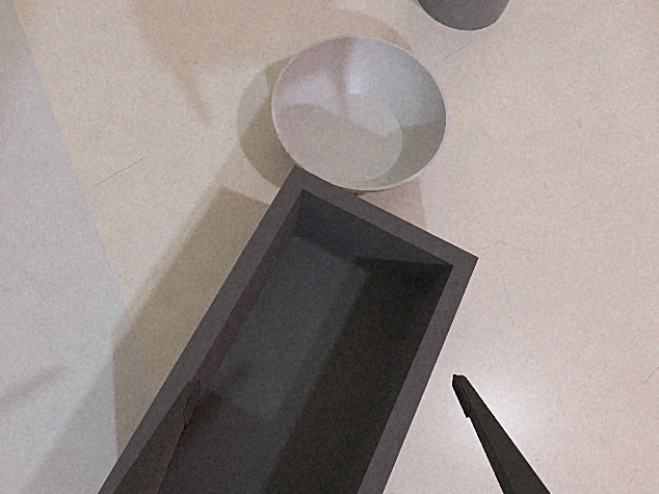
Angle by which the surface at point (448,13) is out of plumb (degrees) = 0
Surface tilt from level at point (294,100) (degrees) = 54
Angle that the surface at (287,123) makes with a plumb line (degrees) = 34
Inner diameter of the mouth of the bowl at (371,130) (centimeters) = 9.5
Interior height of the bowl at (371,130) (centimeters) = 2.8
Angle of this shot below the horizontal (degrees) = 71
